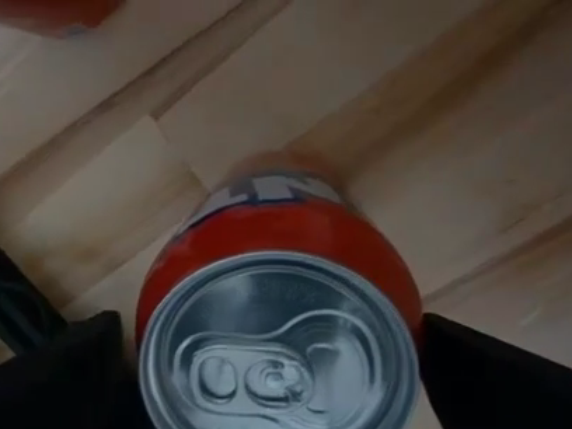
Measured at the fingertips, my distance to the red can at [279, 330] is 0.018 m.
